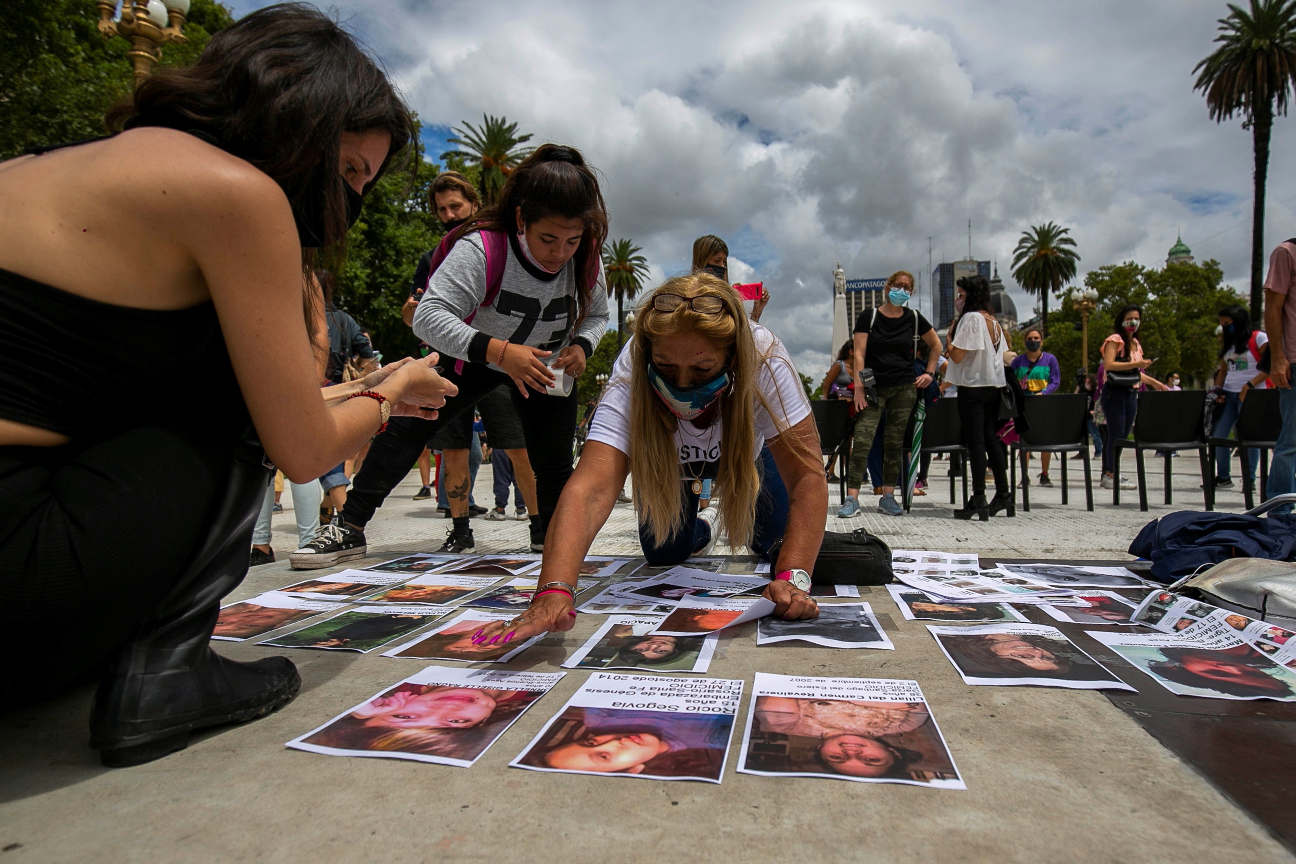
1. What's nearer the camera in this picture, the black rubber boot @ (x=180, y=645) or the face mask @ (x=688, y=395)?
It's the black rubber boot.
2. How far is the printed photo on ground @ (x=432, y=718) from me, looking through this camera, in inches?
Depth: 38.8 in.
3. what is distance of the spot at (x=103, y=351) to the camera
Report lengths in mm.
I'd say 846 mm.
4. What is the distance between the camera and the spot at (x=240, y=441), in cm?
Looks like 96.4 cm.
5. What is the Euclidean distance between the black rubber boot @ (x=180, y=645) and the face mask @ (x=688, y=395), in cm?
Around 76.7 cm, point to point.
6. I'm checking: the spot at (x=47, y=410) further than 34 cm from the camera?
Yes
